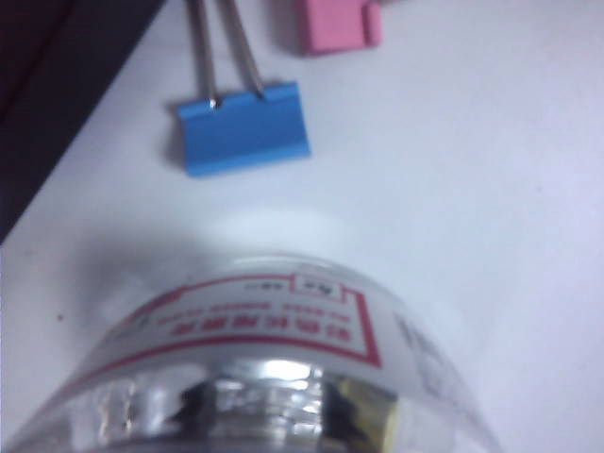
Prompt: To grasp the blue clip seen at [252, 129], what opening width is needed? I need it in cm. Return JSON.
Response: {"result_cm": 1.5}

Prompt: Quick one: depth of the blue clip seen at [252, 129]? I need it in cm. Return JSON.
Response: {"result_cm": 8.6}

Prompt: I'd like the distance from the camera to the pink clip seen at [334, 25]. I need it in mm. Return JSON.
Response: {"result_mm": 78}

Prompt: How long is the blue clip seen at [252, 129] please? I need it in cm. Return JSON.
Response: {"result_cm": 2.4}

